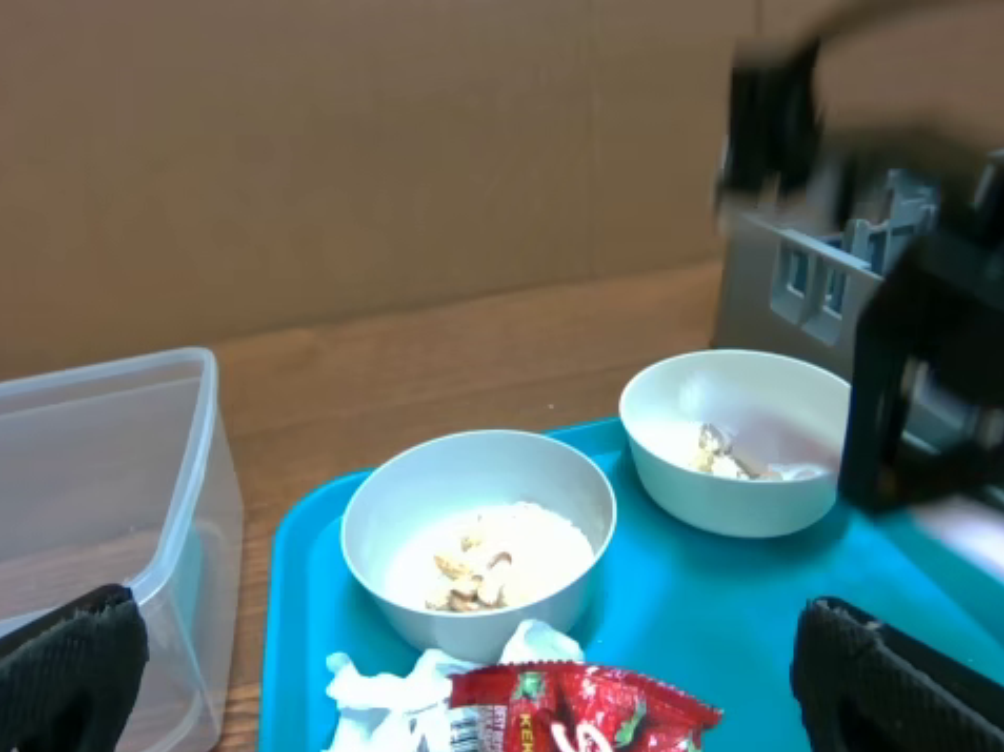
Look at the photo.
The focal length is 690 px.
The width across the small white bowl @ x=472, y=470 works out to 11.8cm.
The straight-line distance between the red wrapper @ x=533, y=708 and the small white bowl @ x=472, y=470 is 16.9cm.
